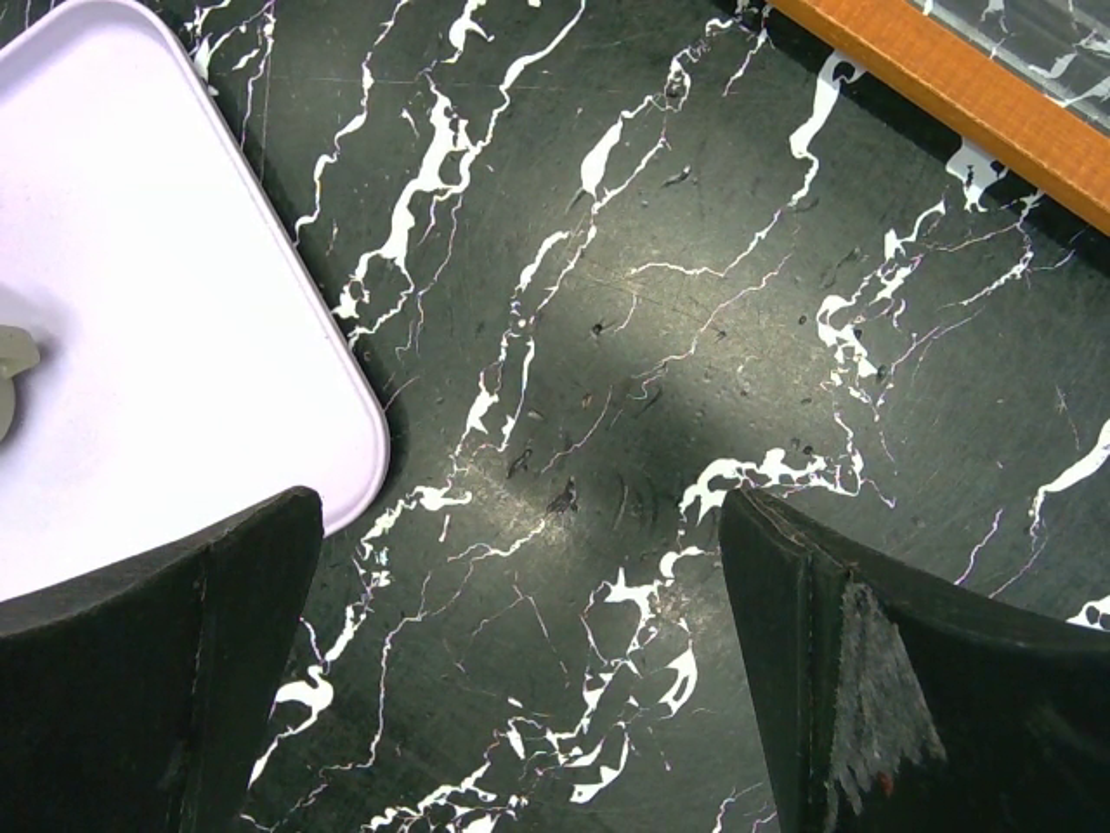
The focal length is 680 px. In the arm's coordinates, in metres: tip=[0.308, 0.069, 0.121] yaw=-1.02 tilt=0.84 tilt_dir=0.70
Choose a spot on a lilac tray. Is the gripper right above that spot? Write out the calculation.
Lilac tray: pixel (198, 389)
Going straight down, the gripper lands at: (573, 454)
Offset right in the picture ≈ -0.149 m
Offset up in the picture ≈ 0.025 m
Picture right, in the arm's axes = (cos(yaw), sin(yaw)) = (cos(-1.02), sin(-1.02)) = (0.523, -0.852)
Picture up, in the arm's axes = (-sin(yaw), cos(yaw)) = (0.852, 0.523)
Move = offset right × picture right + offset up × picture up = -0.149 × (0.523, -0.852) + 0.025 × (0.852, 0.523) = (-0.057, 0.140) m
New position = tip + move = (0.308, 0.069) + (-0.057, 0.140) = (0.251, 0.209) m
Distance to move = √((-0.057)² + 0.140²) = 0.151 m
Lined up (within 0.02 m)? 0.151 ≥ 0.02, so no
